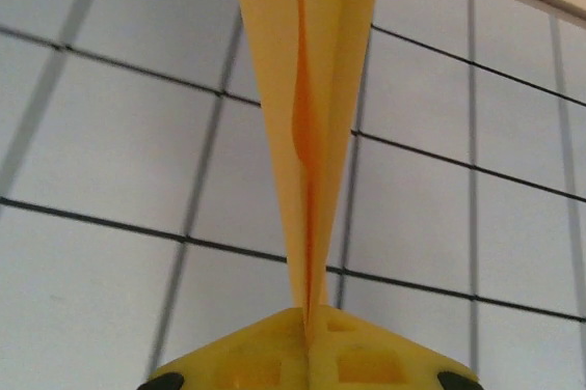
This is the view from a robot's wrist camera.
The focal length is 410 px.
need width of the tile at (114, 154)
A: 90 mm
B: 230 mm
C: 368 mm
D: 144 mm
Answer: A
